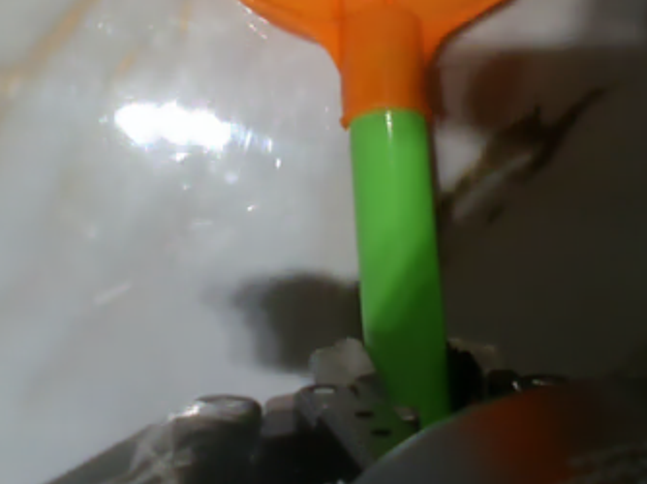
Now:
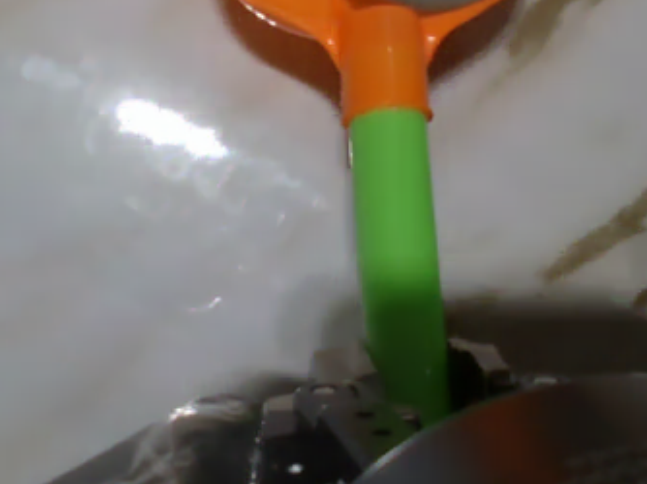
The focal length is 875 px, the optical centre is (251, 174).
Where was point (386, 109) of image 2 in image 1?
moved
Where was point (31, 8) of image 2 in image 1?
out of view
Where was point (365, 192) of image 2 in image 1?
moved
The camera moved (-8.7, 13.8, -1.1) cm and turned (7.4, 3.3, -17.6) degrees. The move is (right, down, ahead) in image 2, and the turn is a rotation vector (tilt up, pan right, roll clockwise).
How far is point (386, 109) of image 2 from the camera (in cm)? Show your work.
Same point in image 1: it moved, so can't triangulate
Depth by eye: about 20.5 cm
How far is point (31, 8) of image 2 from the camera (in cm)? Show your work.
Same point in image 1: out of view, so can't triangulate
Depth by eye: about 28.8 cm
